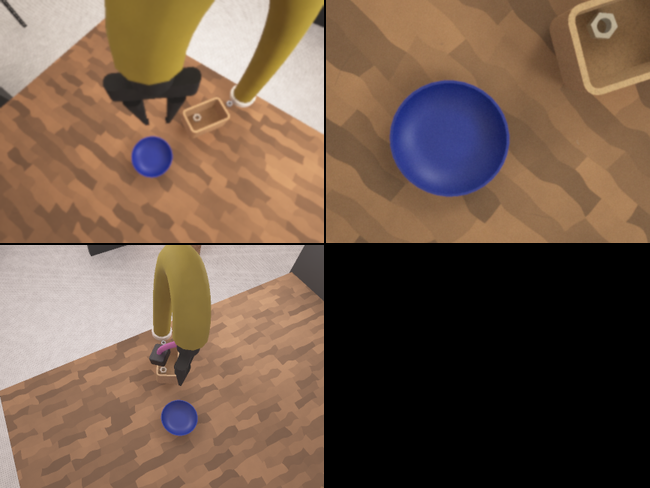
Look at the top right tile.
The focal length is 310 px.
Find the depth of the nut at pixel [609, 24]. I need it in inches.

I'd estimate 14.0 inches.

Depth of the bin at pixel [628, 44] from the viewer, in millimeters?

It's roughly 369 millimeters from the lens.

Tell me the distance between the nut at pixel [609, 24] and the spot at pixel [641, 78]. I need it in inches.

Somewhere around 3.2 inches.

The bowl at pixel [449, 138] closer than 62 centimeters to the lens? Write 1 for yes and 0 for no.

1

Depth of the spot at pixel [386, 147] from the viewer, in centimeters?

It's 37.3 centimeters away.

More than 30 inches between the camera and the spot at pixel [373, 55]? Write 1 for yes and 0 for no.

0

